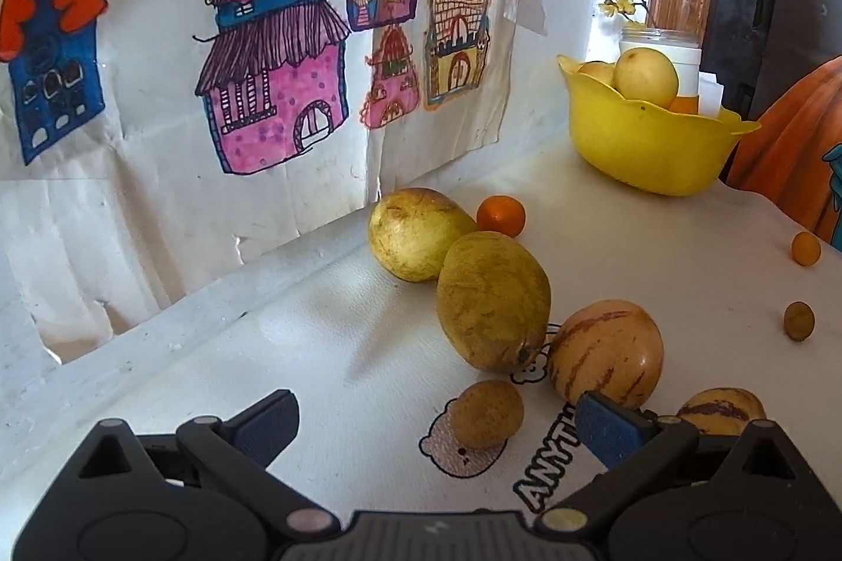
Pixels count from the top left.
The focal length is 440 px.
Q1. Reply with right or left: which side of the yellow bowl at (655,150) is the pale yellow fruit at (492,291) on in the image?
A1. left

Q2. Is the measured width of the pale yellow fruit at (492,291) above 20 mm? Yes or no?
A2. Yes

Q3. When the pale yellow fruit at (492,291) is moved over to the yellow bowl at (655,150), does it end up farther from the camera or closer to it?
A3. farther

